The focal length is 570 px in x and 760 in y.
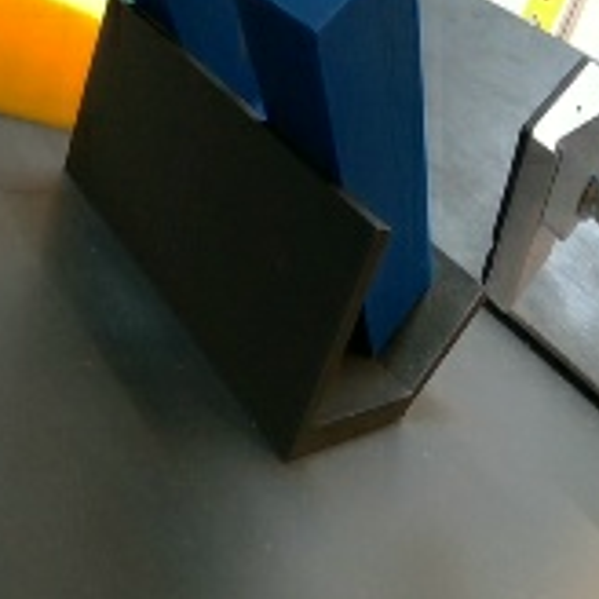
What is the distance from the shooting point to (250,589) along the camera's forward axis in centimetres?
10.8

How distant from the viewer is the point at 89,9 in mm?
215

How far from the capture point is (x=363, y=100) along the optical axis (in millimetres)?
127

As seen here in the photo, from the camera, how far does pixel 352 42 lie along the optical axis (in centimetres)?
11.7

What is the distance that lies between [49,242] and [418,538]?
4.53 inches

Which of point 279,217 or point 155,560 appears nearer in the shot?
point 155,560

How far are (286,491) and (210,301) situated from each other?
0.045m

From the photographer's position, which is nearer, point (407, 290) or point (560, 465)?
point (407, 290)

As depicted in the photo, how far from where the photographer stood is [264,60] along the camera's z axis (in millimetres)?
131

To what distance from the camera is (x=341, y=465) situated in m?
0.151

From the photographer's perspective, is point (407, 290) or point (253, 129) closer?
point (253, 129)

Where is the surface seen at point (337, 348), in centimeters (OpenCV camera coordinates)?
(0.9, 0.9, 13.4)

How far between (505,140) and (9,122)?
1.032 ft

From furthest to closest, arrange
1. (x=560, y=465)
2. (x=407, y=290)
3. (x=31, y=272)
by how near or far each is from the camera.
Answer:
(x=560, y=465) > (x=407, y=290) > (x=31, y=272)

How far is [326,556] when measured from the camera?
123 millimetres

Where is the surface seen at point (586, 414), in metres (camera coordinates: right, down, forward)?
(0.147, 0.045, 0.286)

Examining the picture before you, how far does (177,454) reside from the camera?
0.125 meters

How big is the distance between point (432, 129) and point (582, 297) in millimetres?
143

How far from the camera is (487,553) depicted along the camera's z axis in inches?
5.98

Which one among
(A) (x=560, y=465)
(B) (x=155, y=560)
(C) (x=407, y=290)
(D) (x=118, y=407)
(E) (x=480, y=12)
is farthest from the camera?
(E) (x=480, y=12)

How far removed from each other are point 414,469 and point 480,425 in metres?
0.058

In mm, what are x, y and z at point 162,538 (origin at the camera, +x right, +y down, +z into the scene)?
(-25, 32, 107)

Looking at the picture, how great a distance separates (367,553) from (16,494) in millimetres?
71
